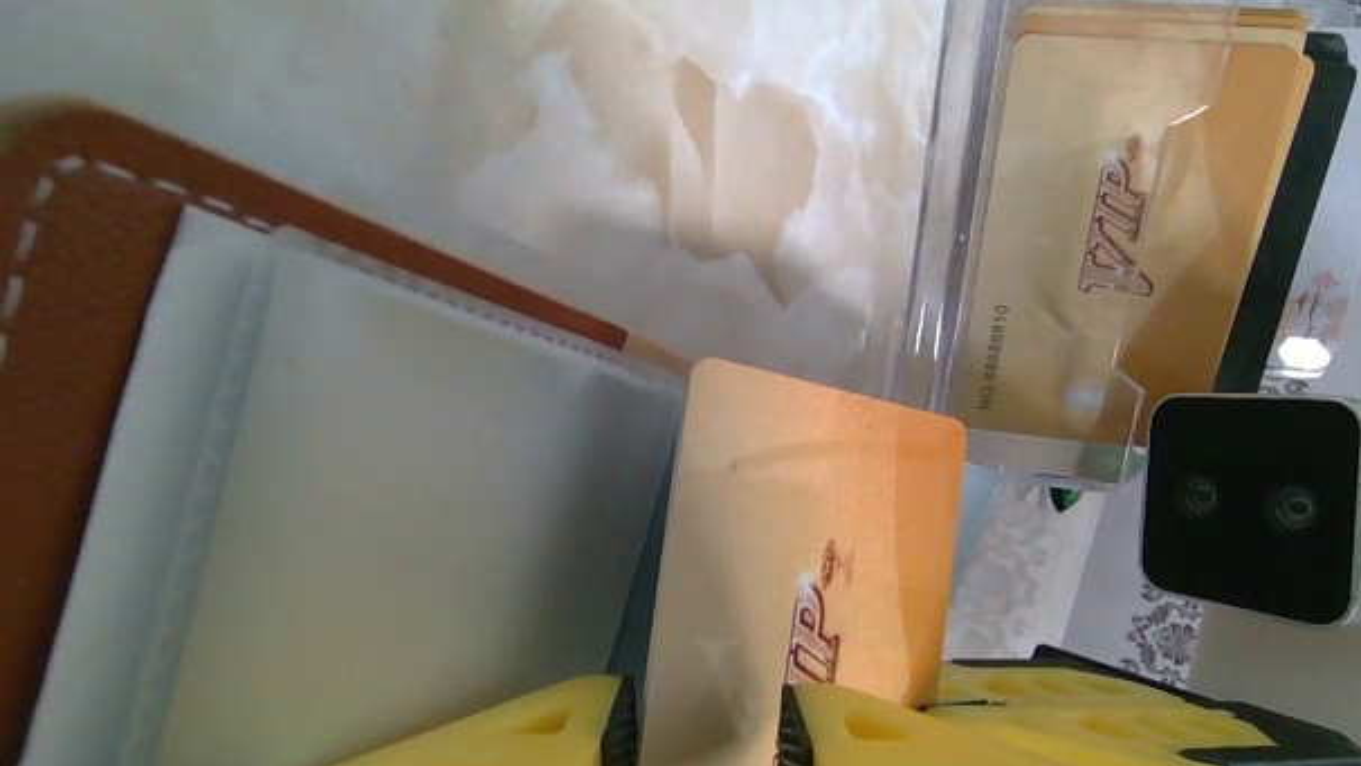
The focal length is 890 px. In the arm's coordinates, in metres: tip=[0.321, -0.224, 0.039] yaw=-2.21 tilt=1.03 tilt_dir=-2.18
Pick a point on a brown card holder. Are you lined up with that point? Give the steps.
Brown card holder: pixel (97, 185)
Spot straight below the gripper: (711, 723)
Error right in the picture: about -0.034 m
Error up in the picture: about 0.059 m
Picture right, in the arm's axes = (cos(yaw), sin(yaw)) = (cos(-2.21), sin(-2.21)) = (-0.597, -0.803)
Picture up, in the arm's axes = (-sin(yaw), cos(yaw)) = (0.803, -0.597)
Move = error right * picture right + error up * picture up = -0.034 * (-0.597, -0.803) + 0.059 * (0.803, -0.597) = (0.068, -0.008) m
New position = tip + move = (0.321, -0.224) + (0.068, -0.008) = (0.389, -0.232) m
Distance to move = sqrt(0.068^2 + (-0.008)^2) = 0.068 m
Lined up (within 0.02 m)? 0.068 >= 0.02, so no
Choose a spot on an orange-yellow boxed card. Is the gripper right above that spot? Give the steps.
Orange-yellow boxed card: pixel (811, 533)
Spot straight below the gripper: (711, 723)
Error right in the picture: about 0.020 m
Error up in the picture: about 0.014 m
Picture right, in the arm's axes = (cos(yaw), sin(yaw)) = (cos(-2.21), sin(-2.21)) = (-0.597, -0.803)
Picture up, in the arm's axes = (-sin(yaw), cos(yaw)) = (0.803, -0.597)
Move = error right * picture right + error up * picture up = 0.020 * (-0.597, -0.803) + 0.014 * (0.803, -0.597) = (-0.001, -0.024) m
New position = tip + move = (0.321, -0.224) + (-0.001, -0.024) = (0.320, -0.248) m
Distance to move = sqrt((-0.001)^2 + (-0.024)^2) = 0.024 m
Lined up (within 0.02 m)? 0.024 >= 0.02, so no
